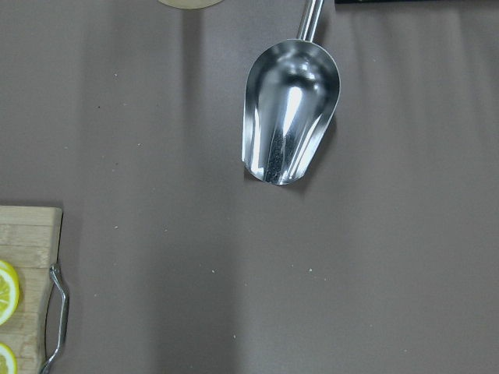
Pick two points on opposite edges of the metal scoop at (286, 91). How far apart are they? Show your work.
True size ≈ 9.5 cm
Edge pixels: (247, 88), (338, 95)
Size in pixels = √((338 − 247)² + (95 − 88)²) = 91 px
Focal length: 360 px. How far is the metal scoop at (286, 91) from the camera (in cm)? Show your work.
Depth = focal length × true size / size in pixels = 360 × 9.5 / 91 = 37.6 cm
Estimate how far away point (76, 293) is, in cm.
38.8
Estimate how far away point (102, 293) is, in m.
0.386
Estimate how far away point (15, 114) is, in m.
0.427
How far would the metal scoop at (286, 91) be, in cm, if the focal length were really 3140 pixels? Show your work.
Depth = focal length × true size / size in pixels = 3140 × 9.5 / 91 = 327.8 cm
